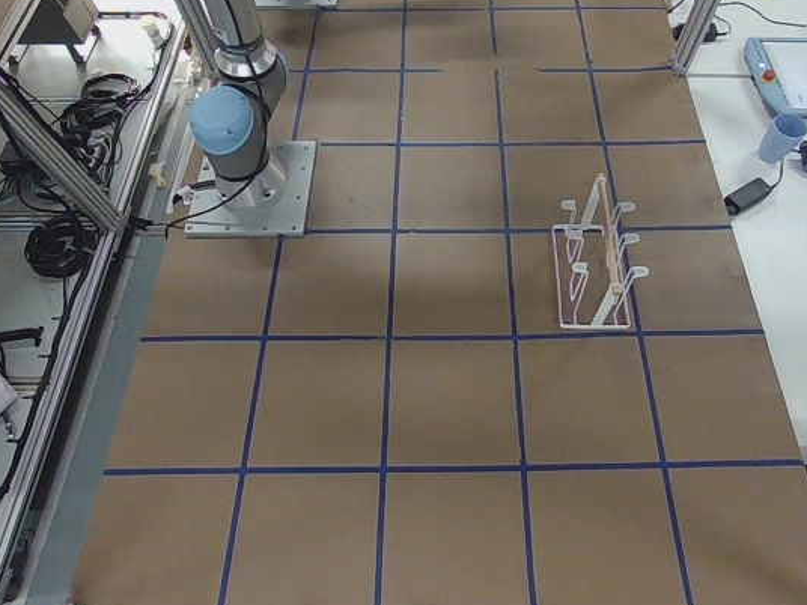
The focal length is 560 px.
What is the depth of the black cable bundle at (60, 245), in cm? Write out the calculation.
Real size ≈ 24.4 cm
Edges: (24, 245), (97, 245)
Size in pixels = 97 - 24 = 73 px
Depth = focal length * real size / size in pixels = 560 * 24.4 / 73 = 187.2 cm
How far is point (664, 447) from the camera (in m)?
0.957
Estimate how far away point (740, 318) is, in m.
1.076
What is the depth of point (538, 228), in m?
1.183
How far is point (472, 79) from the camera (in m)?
1.404
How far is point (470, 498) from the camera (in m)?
0.923
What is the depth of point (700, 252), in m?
1.149
